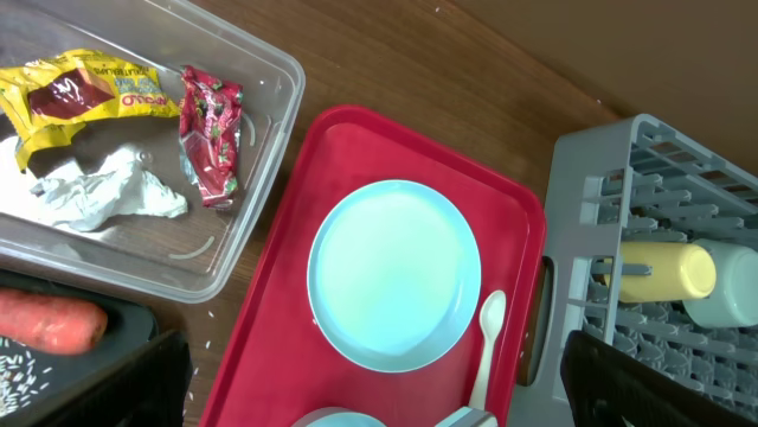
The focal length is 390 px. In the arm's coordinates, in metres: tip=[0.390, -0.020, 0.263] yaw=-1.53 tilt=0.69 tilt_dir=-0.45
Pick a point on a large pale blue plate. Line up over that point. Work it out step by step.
Large pale blue plate: at (393, 262)
Where the gripper would land: (267, 288)
Offset right in the picture ≈ 0.123 m
Offset up in the picture ≈ 0.025 m
Picture right, in the arm's axes = (cos(yaw), sin(yaw)) = (cos(-1.53), sin(-1.53)) = (0.041, -0.999)
Picture up, in the arm's axes = (-sin(yaw), cos(yaw)) = (0.999, 0.041)
Move = offset right · picture right + offset up · picture up = 0.123 · (0.041, -0.999) + 0.025 · (0.999, 0.041) = (0.030, -0.122) m
Target = tip + move = (0.390, -0.020) + (0.030, -0.122) = (0.420, -0.142) m
Distance to move = √(0.030² + (-0.122)²) = 0.126 m
Already lined up (within 0.02 m)? 0.126 ≥ 0.02, so no
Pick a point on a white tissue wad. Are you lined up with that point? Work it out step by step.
White tissue wad: at (122, 190)
Where the gripper would land: (267, 288)
Offset right in the picture ≈ -0.117 m
Offset up in the picture ≈ 0.077 m
Picture right, in the arm's axes = (cos(yaw), sin(yaw)) = (cos(-1.53), sin(-1.53)) = (0.041, -0.999)
Picture up, in the arm's axes = (-sin(yaw), cos(yaw)) = (0.999, 0.041)
Move = offset right · picture right + offset up · picture up = -0.117 · (0.041, -0.999) + 0.077 · (0.999, 0.041) = (0.072, 0.120) m
Target = tip + move = (0.390, -0.020) + (0.072, 0.120) = (0.462, 0.100) m
Distance to move = √(0.072² + 0.120²) = 0.140 m
Lined up (within 0.02 m)? 0.140 ≥ 0.02, so no
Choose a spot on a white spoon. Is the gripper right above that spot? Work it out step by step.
White spoon: at (493, 307)
Where the gripper would land: (267, 288)
Offset right in the picture ≈ 0.241 m
Offset up in the picture ≈ -0.023 m
Picture right, in the arm's axes = (cos(yaw), sin(yaw)) = (cos(-1.53), sin(-1.53)) = (0.041, -0.999)
Picture up, in the arm's axes = (-sin(yaw), cos(yaw)) = (0.999, 0.041)
Move = offset right · picture right + offset up · picture up = 0.241 · (0.041, -0.999) + (-0.023) · (0.999, 0.041) = (-0.013, -0.242) m
Target = tip + move = (0.390, -0.020) + (-0.013, -0.242) = (0.377, -0.262) m
Distance to move = √((-0.013)² + (-0.242)²) = 0.242 m
Lined up (within 0.02 m)? 0.242 ≥ 0.02, so no
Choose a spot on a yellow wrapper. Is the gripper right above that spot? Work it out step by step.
Yellow wrapper: at (75, 88)
Where the gripper would land: (267, 288)
Offset right in the picture ≈ -0.143 m
Offset up in the picture ≈ 0.142 m
Picture right, in the arm's axes = (cos(yaw), sin(yaw)) = (cos(-1.53), sin(-1.53)) = (0.041, -0.999)
Picture up, in the arm's axes = (-sin(yaw), cos(yaw)) = (0.999, 0.041)
Move = offset right · picture right + offset up · picture up = -0.143 · (0.041, -0.999) + 0.142 · (0.999, 0.041) = (0.136, 0.149) m
Target = tip + move = (0.390, -0.020) + (0.136, 0.149) = (0.526, 0.129) m
Distance to move = √(0.136² + 0.149²) = 0.202 m
Lined up (within 0.02 m)? 0.202 ≥ 0.02, so no
